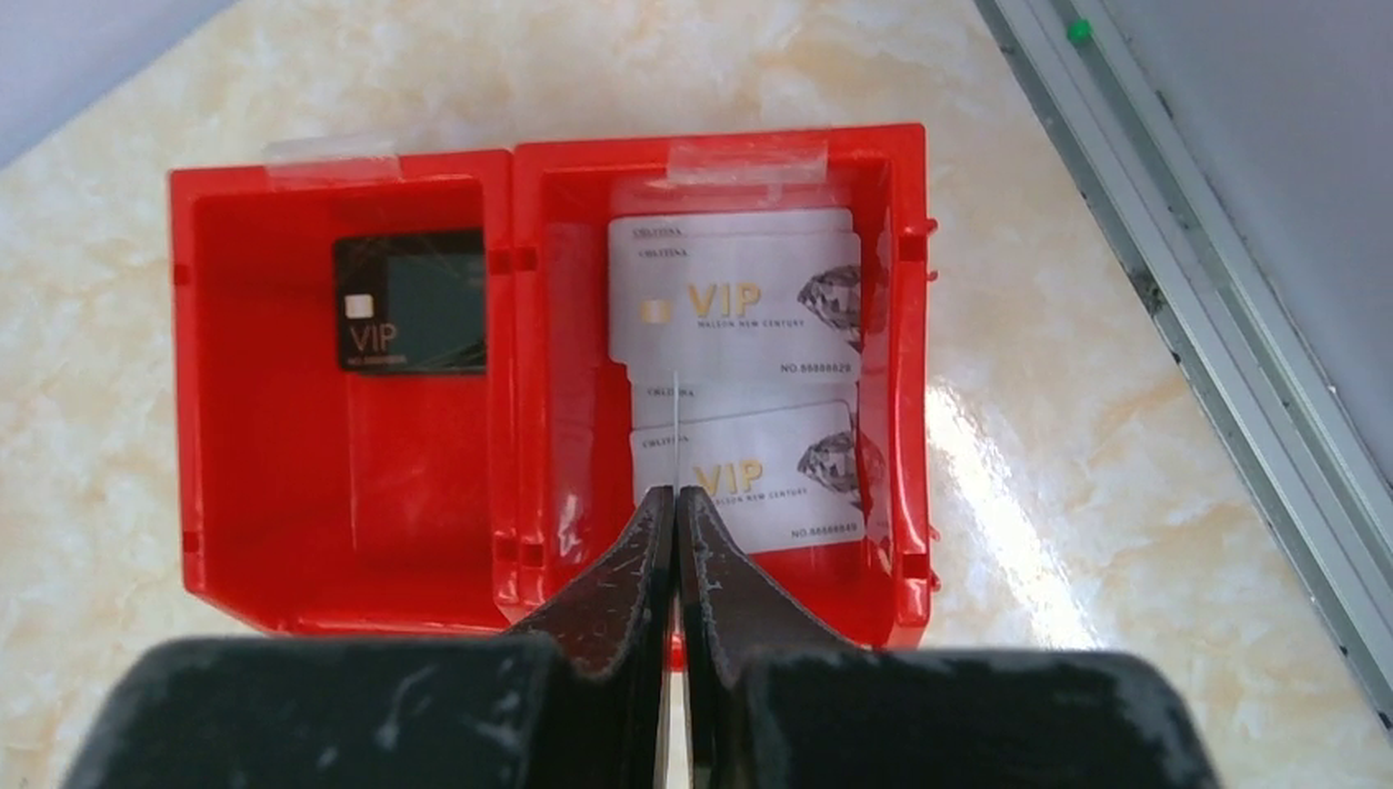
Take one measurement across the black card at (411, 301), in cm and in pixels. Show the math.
True size ≈ 5.5 cm
Opposite edges: (408, 235), (415, 374)
Size in pixels = sqrt((415 - 408)^2 + (374 - 235)^2) = 139 px
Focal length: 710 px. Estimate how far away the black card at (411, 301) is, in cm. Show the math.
Distance = focal length * true size / size in pixels = 710 * 5.5 / 139 = 28.1 cm
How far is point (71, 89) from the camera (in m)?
0.320
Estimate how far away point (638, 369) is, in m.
0.276
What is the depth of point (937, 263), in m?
0.271
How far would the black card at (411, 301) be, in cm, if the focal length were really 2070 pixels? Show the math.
Distance = focal length * true size / size in pixels = 2070 * 5.5 / 139 = 81.9 cm
